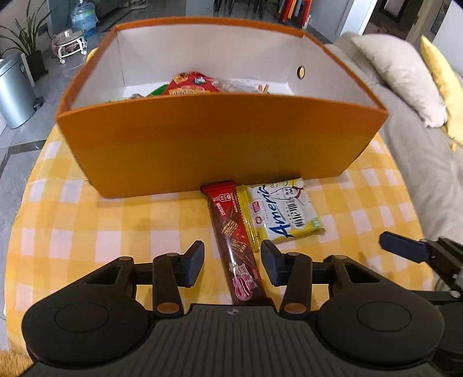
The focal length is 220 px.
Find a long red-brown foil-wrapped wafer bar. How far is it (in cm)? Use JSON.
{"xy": [234, 246], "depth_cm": 18.2}
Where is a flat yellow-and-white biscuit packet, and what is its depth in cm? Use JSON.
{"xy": [282, 211], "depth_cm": 20.8}
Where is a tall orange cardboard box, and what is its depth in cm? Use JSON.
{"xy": [208, 139], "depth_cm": 15.8}
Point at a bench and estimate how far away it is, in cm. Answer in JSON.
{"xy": [86, 232], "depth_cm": 17.6}
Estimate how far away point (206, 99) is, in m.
0.126
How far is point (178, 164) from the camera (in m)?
0.175
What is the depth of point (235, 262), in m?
0.176
